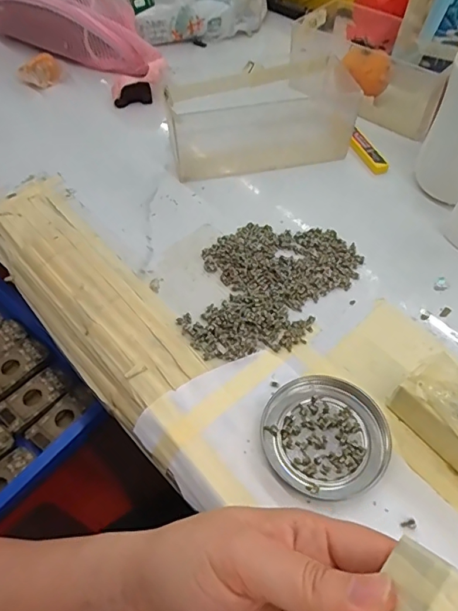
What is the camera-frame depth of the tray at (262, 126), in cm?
47.6
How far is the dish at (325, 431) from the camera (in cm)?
30.3
